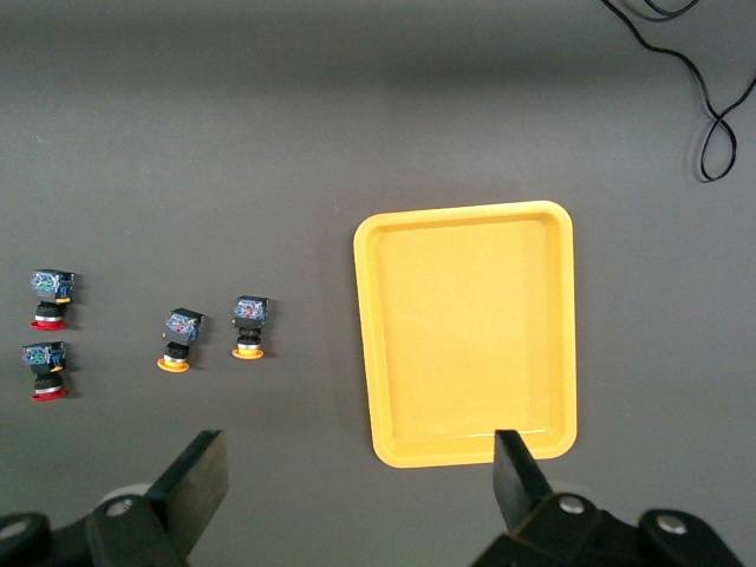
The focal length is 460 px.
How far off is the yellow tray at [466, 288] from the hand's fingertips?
44.3 centimetres
